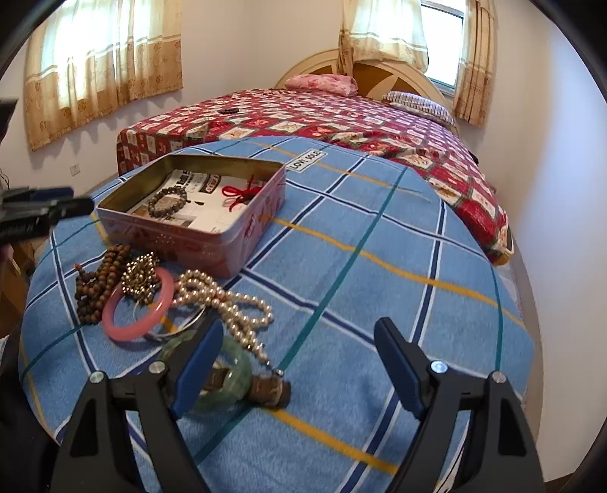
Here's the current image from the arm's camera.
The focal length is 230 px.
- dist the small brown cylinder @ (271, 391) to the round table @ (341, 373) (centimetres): 4.7
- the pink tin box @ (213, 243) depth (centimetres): 16.7
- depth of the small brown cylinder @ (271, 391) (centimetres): 11.9
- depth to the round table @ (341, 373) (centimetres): 13.6
